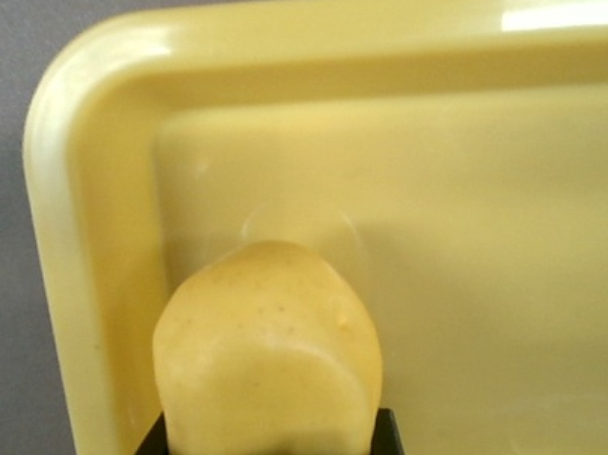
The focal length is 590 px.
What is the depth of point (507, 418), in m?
0.20
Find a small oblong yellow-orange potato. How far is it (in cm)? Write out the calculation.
Location: (267, 403)
Opposite edges: (166, 432), (380, 396)
Size in pixels = √((380 − 166)² + (432 − 396)²) = 217 px
True size ≈ 5.0 cm
Distance from the camera = focal length × true size ÷ size in pixels = 590 × 5.0 ÷ 217 = 13.6 cm
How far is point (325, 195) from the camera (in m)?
0.18
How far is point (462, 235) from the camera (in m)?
0.18
